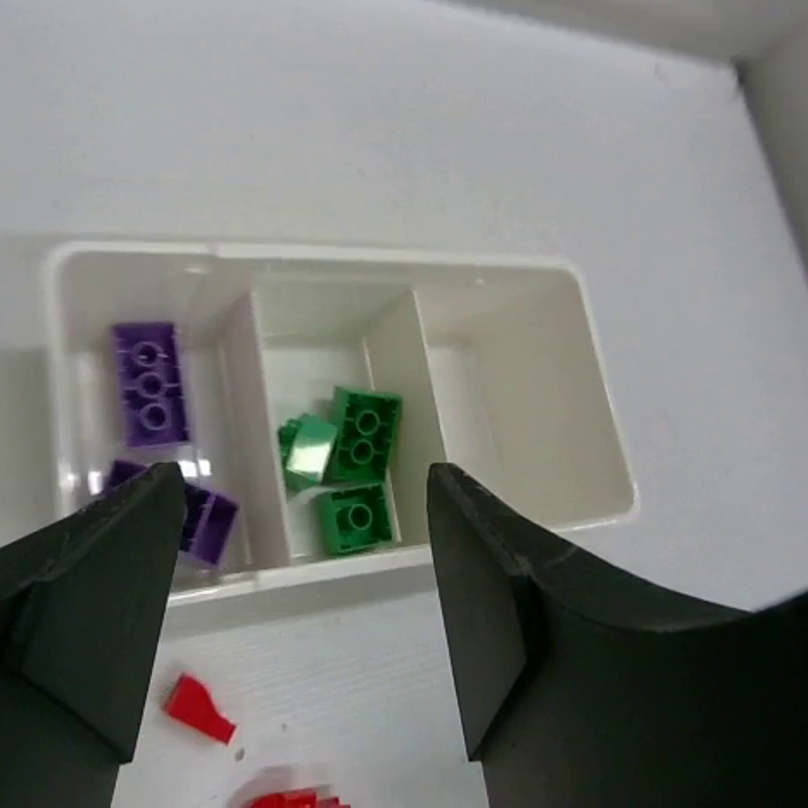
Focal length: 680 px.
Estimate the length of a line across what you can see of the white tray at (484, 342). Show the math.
Real span: about 14.3 cm
Edge pixels: (332, 247), (350, 576)
Apparent span = sqrt((350 - 332)^2 + (576 - 247)^2) = 329 px
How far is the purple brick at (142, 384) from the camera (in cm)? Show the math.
Real span: about 3.0 cm
Edge pixels: (120, 387), (182, 380)
Apparent span = sqrt((182 - 120)^2 + (387 - 380)^2) = 62 px
Distance from the camera = focal length * real span / apparent span = 680 * 3.0 / 62 = 32.9 cm
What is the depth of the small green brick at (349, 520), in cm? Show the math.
Real span: about 3.6 cm
Edge pixels: (322, 525), (388, 514)
Apparent span = sqrt((388 - 322)^2 + (525 - 514)^2) = 67 px
Distance from the camera = focal length * real span / apparent span = 680 * 3.6 / 67 = 36.5 cm
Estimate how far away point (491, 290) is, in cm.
36.6
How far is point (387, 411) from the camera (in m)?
0.361
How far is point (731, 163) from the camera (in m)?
0.616
